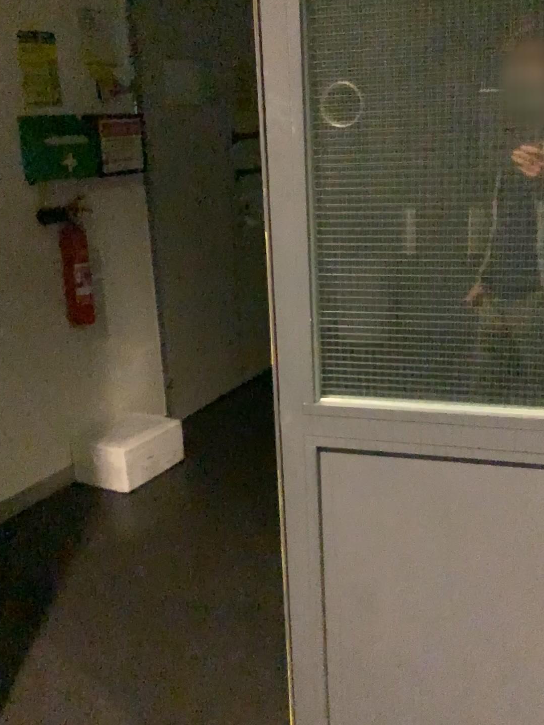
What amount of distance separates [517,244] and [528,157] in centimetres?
13

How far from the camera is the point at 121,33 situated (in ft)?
11.6

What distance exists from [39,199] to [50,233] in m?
0.15

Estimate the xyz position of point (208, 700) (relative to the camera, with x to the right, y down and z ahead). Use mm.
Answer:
(-169, 909, 2206)

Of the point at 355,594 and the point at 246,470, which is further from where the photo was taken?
the point at 246,470

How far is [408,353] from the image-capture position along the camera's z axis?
133 cm

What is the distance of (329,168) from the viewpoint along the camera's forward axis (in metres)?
1.28

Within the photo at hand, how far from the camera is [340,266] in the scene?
132 centimetres

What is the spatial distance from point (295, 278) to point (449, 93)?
0.38 meters

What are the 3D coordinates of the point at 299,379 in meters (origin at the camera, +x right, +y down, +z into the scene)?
(0.05, 0.03, 1.39)

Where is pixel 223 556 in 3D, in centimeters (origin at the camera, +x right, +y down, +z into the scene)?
(-17, 70, 291)

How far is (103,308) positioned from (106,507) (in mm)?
909

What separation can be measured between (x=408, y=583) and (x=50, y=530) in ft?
6.72

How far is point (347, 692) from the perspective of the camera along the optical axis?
1554 millimetres

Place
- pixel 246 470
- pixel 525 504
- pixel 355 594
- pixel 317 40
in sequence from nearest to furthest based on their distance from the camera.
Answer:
pixel 317 40 < pixel 525 504 < pixel 355 594 < pixel 246 470

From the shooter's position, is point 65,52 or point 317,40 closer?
point 317,40

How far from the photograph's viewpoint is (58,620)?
260 cm

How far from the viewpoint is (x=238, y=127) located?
4479 millimetres

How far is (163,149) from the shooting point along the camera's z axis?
3.92 m

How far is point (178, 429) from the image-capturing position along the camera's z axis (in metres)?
4.08

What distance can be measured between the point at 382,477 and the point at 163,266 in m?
2.79

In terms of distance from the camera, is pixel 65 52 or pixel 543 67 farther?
pixel 65 52

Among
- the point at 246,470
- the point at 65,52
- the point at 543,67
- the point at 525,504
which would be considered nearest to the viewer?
the point at 543,67
